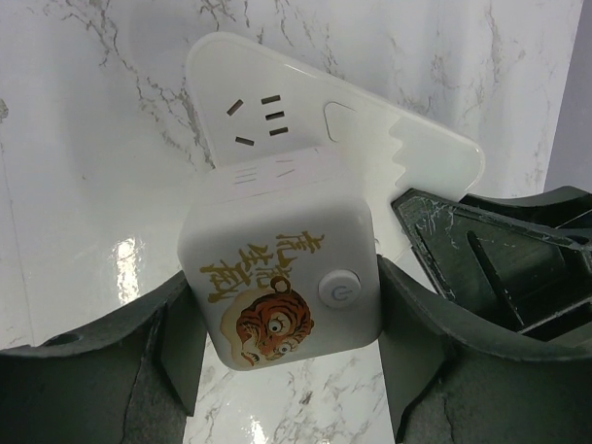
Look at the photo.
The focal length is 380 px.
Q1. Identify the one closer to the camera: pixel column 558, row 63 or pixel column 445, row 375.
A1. pixel column 445, row 375

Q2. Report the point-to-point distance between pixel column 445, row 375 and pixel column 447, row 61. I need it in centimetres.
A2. 28.3 centimetres

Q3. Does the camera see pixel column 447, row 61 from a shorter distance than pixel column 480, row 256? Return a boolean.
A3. false

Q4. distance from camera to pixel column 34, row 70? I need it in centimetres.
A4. 14.9 centimetres

